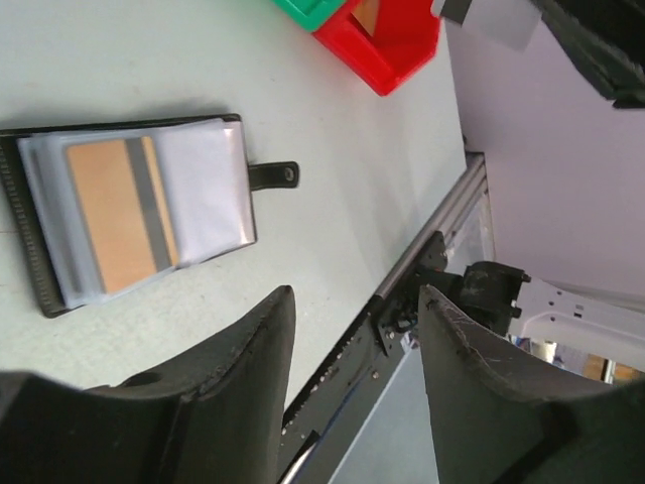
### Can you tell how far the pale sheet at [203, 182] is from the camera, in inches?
12.6 inches, roughly.

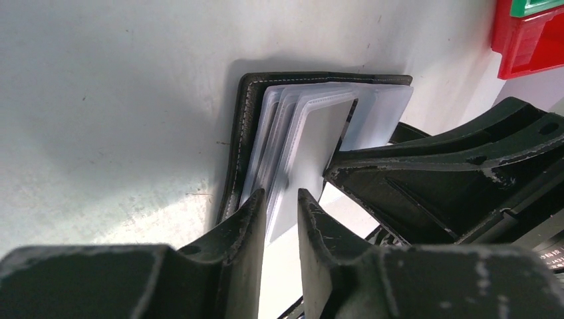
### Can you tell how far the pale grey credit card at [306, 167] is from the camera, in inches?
6.3 inches, roughly.

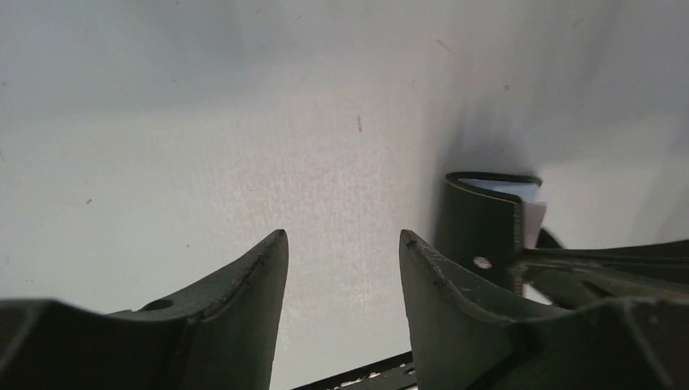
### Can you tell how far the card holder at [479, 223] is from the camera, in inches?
8.5 inches, roughly.

